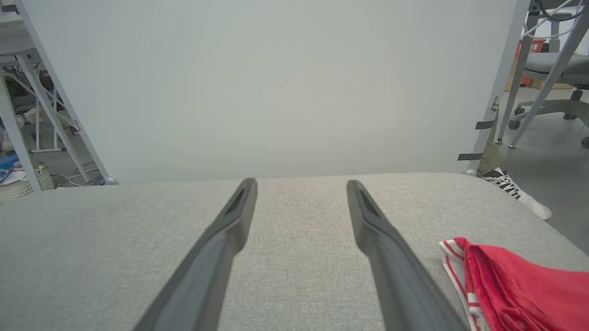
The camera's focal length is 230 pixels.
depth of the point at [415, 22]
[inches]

approx. 19 inches

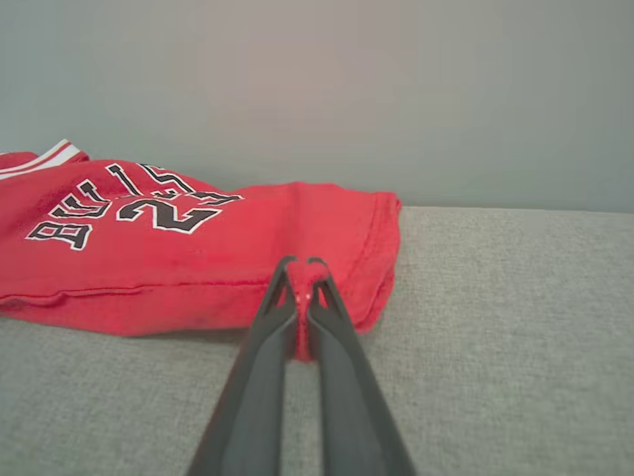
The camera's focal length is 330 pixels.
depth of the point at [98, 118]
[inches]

approx. 16 inches

